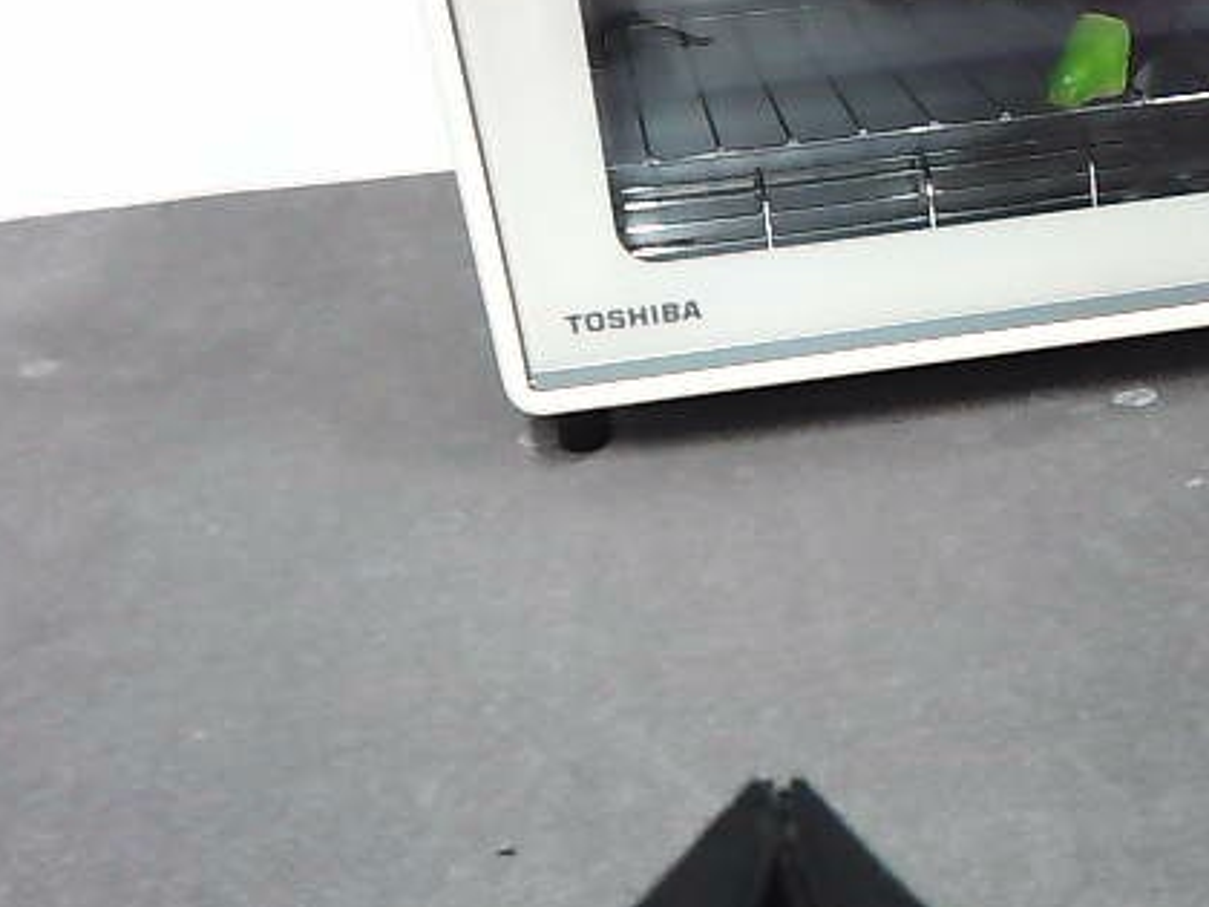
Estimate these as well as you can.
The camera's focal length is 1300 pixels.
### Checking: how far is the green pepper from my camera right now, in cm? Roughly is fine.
38 centimeters

